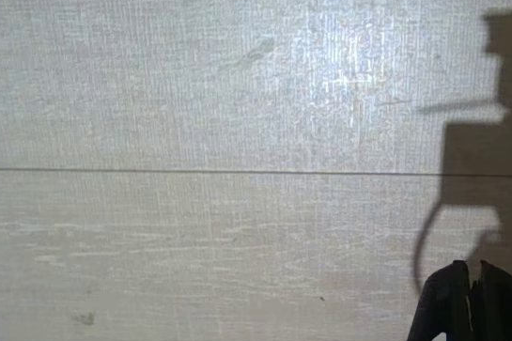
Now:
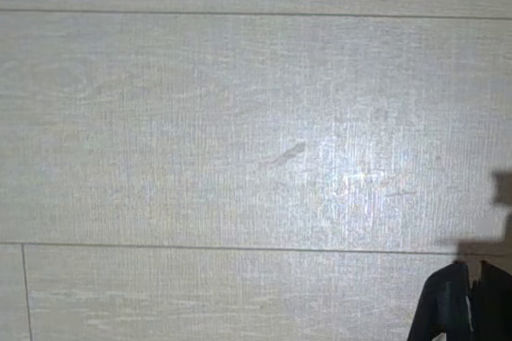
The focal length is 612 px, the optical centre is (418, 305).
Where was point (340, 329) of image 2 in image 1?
[327, 263]
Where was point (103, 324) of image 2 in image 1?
[56, 260]
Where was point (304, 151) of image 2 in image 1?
[273, 50]
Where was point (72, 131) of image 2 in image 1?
out of view
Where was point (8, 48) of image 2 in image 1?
out of view
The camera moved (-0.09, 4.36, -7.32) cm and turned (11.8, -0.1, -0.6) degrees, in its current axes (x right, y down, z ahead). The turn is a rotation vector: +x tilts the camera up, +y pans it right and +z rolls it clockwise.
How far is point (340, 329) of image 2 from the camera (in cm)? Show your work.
Match in image 1: (327, 263)
Lens distortion: small
With the camera's turn undone = (327, 263) rotated by (-11.8, 0.1, 0.6) degrees = (327, 389)
Parallax in y = 389 - 329 = 60 px
Pixels from centre = 389 - 305 = 84 px
Depth = (focal length · move down - pixels from centre · move ahead) / parallax = (612 · 4.36 - 84 · (-7.32)) / 60 = (2668.32 - (-614.88)) / 60 = 3283.2 / 60 = 54.7 cm
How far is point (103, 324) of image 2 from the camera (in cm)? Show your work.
Match in image 1: (56, 260)
Lens distortion: small
With the camera's turn undone = (56, 260) rotated by (-11.8, 0.1, 0.6) degrees = (55, 383)
Parallax in y = 383 - 324 = 59 px
Pixels from centre = 383 - 305 = 78 px
Depth = (focal length · move down - pixels from centre · move ahead) / parallax = (612 · 4.36 - 78 · (-7.32)) / 59 = (2668.32 - (-570.96)) / 59 = 3239.28 / 59 = 54.9 cm
